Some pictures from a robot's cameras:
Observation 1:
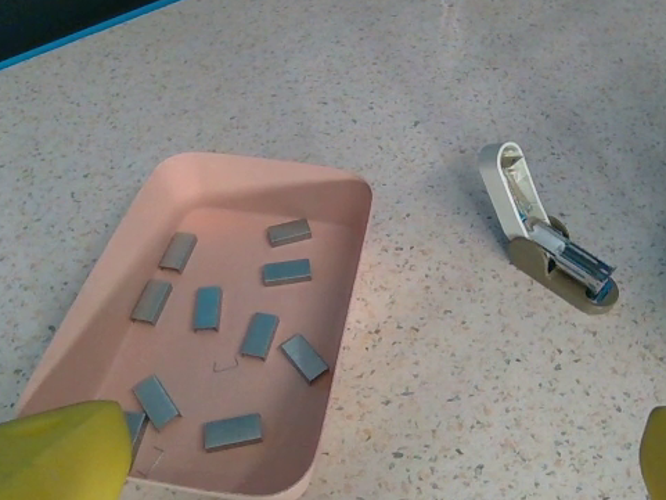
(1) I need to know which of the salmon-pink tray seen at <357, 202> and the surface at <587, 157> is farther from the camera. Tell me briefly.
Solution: The surface at <587, 157> is the farther one.
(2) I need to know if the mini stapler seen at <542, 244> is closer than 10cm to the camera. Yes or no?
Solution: no
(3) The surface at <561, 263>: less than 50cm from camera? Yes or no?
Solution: yes
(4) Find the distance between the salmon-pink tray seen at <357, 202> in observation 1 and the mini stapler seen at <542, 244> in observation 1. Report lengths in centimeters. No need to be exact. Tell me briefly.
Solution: Just about 11cm.
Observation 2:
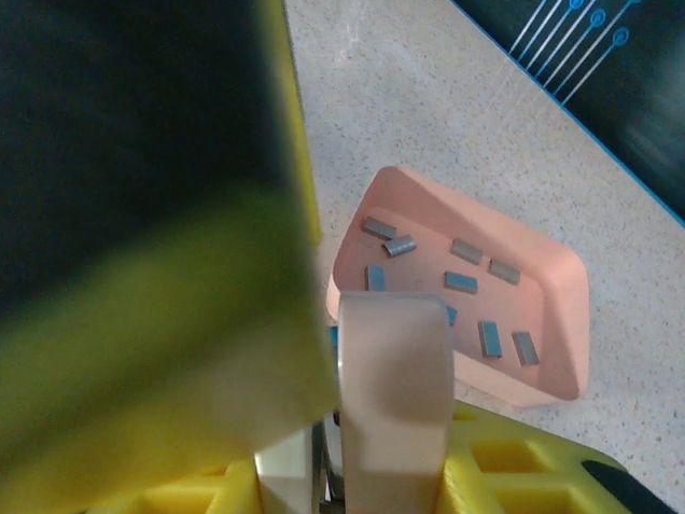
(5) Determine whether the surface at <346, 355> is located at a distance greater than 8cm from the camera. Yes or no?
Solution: no
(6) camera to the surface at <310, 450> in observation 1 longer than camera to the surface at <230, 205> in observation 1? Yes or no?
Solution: no
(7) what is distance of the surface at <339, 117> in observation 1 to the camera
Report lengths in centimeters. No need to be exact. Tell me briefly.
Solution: Depth: 41cm.
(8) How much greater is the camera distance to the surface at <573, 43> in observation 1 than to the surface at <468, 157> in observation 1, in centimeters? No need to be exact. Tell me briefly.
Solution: 8cm more distance.
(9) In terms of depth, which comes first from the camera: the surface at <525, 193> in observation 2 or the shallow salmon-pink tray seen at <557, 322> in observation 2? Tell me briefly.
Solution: The shallow salmon-pink tray seen at <557, 322> in observation 2 is nearer the lens.
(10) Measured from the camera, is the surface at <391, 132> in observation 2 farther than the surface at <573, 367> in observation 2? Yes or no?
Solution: yes
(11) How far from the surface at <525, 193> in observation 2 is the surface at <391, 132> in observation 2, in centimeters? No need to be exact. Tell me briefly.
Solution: The distance is about 15cm.
